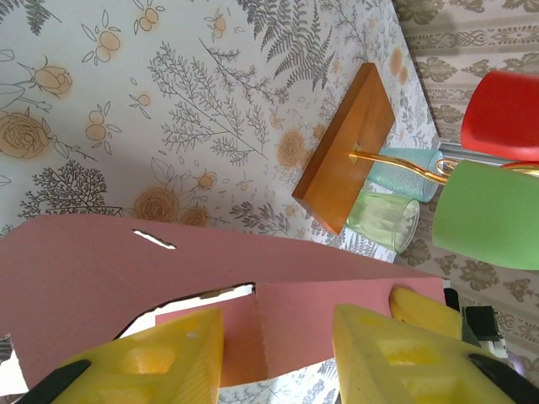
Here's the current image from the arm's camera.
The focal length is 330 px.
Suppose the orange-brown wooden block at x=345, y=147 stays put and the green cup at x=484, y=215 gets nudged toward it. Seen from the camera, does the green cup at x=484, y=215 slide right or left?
Left.

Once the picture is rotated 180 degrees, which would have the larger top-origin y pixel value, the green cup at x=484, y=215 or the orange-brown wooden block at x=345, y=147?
The orange-brown wooden block.

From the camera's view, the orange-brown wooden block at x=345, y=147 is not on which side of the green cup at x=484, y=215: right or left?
Right.

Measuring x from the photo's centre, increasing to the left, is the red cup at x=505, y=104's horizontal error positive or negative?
Negative.

